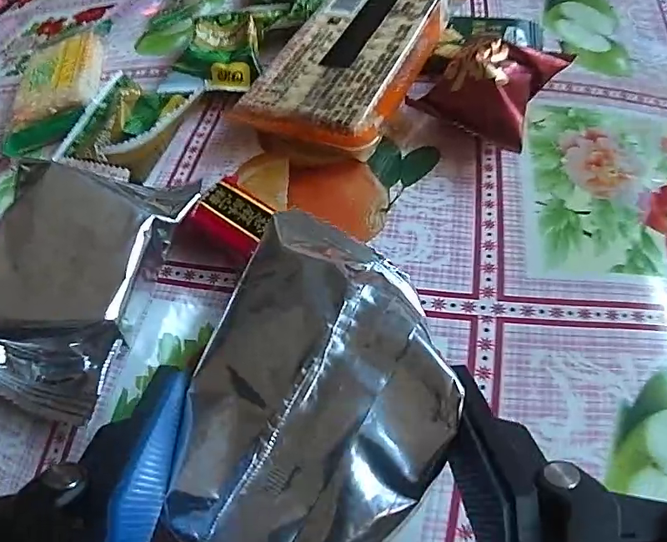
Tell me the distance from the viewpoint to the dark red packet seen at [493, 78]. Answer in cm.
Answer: 17.6 cm
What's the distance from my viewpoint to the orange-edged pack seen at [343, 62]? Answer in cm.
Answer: 19.6 cm
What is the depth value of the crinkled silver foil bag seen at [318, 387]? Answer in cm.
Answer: 10.4 cm
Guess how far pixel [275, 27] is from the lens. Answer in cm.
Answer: 23.1 cm
